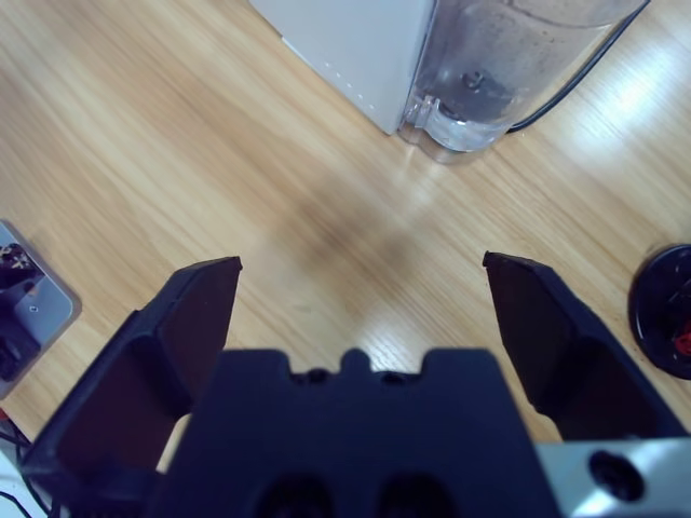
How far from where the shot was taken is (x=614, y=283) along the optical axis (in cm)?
26.0

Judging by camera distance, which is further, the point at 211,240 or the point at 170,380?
the point at 211,240

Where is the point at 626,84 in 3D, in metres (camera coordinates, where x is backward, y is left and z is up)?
(-0.270, -0.236, 0.165)

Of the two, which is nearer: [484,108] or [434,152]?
[484,108]

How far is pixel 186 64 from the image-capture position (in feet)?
0.869

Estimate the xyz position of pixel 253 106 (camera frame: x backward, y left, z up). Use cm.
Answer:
(-26.4, 8.4, 13.9)

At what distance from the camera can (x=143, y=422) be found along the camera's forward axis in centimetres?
7.2

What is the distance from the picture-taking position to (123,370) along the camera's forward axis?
0.220ft

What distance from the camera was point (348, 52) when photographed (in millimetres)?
213

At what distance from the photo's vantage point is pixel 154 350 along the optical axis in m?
0.072

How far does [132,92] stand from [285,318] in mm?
228

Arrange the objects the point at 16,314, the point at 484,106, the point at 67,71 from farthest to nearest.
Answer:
the point at 67,71 > the point at 16,314 > the point at 484,106

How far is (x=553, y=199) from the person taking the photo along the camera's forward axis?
0.263 meters

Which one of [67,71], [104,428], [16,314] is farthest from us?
[67,71]

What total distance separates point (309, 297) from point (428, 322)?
9.7cm

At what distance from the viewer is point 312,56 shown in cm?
25.3

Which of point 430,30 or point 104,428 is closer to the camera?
point 104,428

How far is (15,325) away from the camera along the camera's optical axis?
0.236 m

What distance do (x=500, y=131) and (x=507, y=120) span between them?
0.015 m

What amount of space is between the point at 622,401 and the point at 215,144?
0.291 meters

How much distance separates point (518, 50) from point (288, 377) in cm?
16.7

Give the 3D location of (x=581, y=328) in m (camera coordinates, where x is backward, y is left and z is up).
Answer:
(-0.073, -0.052, -0.012)

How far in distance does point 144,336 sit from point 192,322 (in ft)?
0.052
